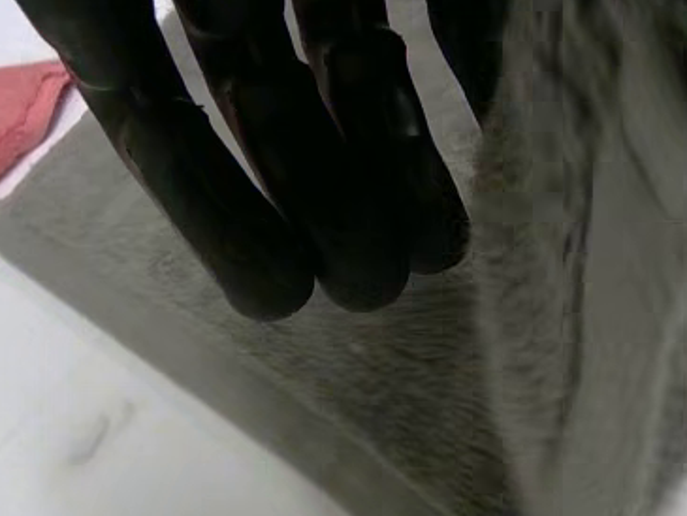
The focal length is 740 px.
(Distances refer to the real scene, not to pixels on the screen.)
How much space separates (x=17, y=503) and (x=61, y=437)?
0.022m

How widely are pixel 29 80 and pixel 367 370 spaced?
0.744 feet

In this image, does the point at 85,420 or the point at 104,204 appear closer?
the point at 85,420

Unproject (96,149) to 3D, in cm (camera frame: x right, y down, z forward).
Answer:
(-9.5, -4.1, 30.6)

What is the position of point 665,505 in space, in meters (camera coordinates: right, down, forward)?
(0.070, 0.054, 0.149)

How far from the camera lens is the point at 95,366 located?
0.247m

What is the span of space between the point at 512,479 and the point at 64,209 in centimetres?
20.4

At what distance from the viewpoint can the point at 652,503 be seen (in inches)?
5.90

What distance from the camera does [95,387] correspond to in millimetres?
242

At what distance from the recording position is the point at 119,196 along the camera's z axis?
28.5cm

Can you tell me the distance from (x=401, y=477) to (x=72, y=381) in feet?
0.398

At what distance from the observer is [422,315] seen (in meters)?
0.201

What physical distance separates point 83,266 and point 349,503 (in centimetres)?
14.2

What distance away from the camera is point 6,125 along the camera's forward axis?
12.86 inches

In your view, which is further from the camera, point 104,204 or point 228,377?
point 104,204

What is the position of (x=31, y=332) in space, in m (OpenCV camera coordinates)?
(-0.107, 0.026, 0.269)

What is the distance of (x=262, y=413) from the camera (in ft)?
0.687

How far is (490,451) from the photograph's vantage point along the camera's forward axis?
6.89 inches

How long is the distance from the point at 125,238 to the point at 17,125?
0.089m

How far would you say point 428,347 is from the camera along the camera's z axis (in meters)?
0.197
